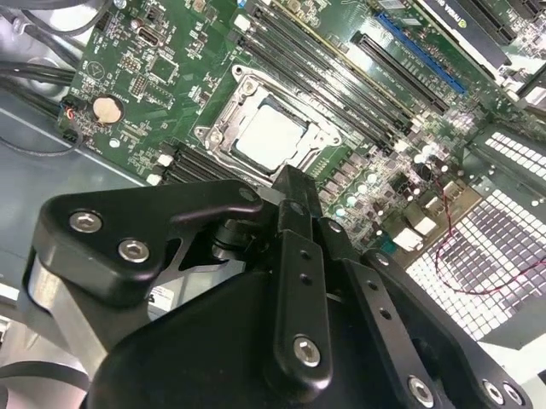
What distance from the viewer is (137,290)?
0.068m

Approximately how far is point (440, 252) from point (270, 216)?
0.220 meters

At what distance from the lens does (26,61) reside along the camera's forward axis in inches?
10.12

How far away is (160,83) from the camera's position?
25.4cm

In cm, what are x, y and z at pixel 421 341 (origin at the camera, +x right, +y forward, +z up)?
(4.3, 9.6, -4.0)

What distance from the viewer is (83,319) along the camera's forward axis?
6.5 cm

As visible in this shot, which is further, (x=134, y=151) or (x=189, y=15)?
(x=134, y=151)

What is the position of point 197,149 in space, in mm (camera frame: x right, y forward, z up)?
(-62, 281, 44)

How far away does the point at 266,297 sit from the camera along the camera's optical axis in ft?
0.261

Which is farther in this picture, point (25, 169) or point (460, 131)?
point (460, 131)

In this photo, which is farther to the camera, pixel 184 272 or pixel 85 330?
pixel 184 272

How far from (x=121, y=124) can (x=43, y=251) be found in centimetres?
22.5

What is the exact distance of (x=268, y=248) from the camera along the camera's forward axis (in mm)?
103

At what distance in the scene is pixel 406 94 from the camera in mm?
265

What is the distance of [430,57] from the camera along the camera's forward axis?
23.9 cm

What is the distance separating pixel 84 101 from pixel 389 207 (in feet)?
0.899

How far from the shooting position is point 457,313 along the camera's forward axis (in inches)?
9.56

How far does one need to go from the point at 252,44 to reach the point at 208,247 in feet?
0.598

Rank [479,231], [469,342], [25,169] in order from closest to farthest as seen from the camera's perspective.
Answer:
[469,342]
[25,169]
[479,231]

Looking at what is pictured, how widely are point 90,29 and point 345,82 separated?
0.192m

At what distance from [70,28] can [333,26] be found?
19.3 centimetres

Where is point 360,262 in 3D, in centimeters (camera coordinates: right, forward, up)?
(3.1, 11.6, -2.0)

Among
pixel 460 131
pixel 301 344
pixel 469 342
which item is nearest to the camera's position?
pixel 301 344
